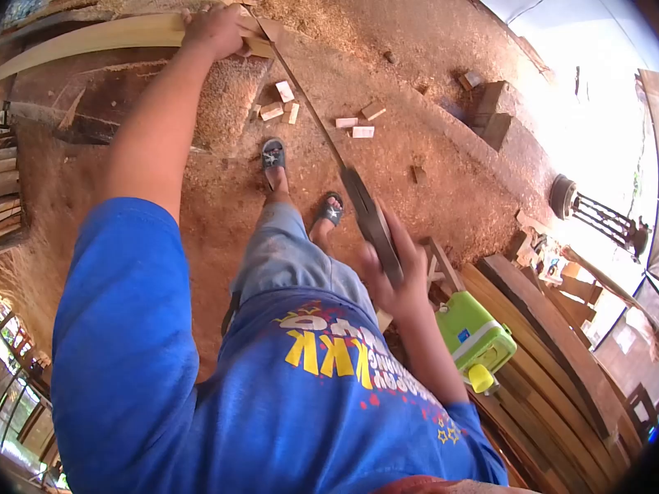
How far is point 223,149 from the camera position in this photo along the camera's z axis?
1.462 feet

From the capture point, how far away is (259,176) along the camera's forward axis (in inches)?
46.17

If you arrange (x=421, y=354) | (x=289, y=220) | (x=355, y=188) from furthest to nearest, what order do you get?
(x=289, y=220) > (x=421, y=354) > (x=355, y=188)

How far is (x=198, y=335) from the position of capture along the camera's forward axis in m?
1.549

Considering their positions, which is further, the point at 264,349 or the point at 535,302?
the point at 535,302

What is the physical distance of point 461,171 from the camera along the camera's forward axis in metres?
1.232

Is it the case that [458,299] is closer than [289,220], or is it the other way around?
[289,220]

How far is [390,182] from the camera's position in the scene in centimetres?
123.2

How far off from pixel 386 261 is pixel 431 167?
45.00 inches

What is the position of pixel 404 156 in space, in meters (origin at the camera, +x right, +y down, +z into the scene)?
(0.385, -0.459, 1.195)

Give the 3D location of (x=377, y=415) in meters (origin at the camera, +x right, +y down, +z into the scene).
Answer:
(0.044, 0.146, 0.182)

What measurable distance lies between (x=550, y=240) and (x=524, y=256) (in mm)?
387

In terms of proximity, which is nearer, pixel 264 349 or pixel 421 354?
pixel 264 349

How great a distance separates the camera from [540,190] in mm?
1376

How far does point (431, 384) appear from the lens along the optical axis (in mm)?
324

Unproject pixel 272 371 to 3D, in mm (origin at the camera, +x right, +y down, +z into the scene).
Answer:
(-43, 98, 178)

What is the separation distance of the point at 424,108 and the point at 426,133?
5.34 inches

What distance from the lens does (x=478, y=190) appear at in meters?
1.292

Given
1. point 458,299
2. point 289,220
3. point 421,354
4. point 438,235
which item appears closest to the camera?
point 421,354

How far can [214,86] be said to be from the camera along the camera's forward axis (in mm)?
392

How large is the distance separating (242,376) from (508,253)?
70.87 inches

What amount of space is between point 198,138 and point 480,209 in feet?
4.895

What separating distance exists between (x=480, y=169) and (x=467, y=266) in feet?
2.035
